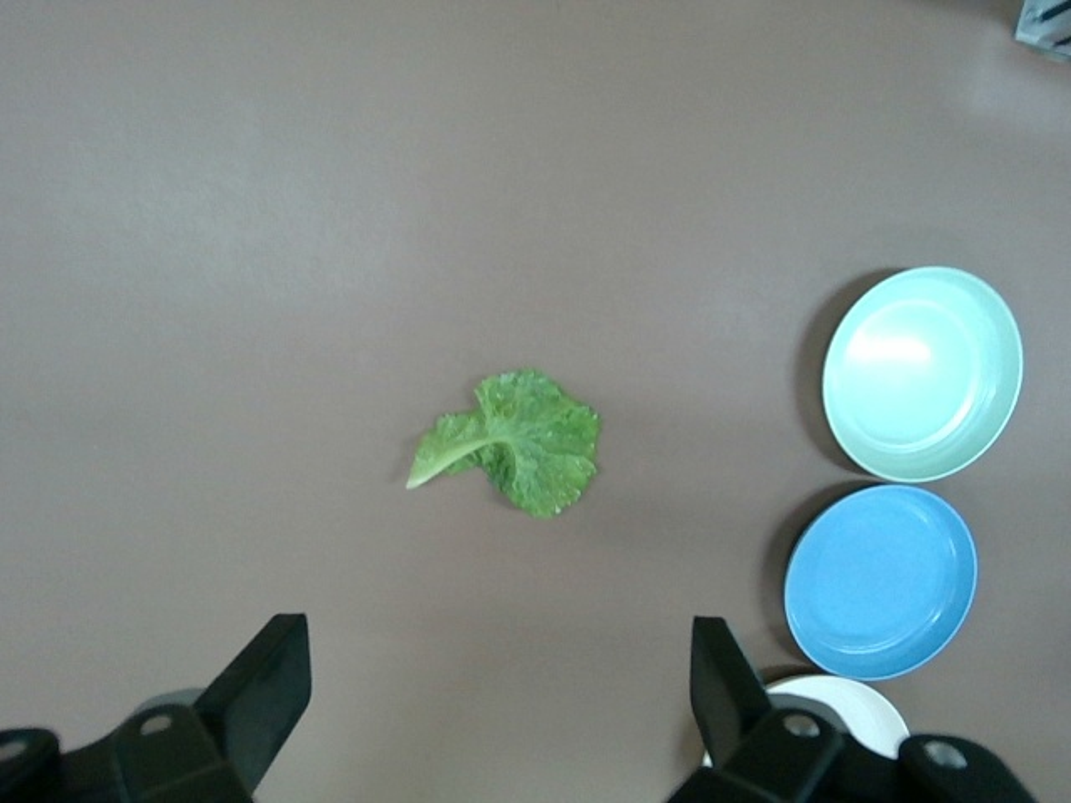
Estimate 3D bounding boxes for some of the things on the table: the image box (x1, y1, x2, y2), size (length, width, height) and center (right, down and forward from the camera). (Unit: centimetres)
- green lettuce leaf: [407, 370, 601, 519]; [15.1, 12.1, 2.2]; [-2.1, 3.3, 57.0] cm

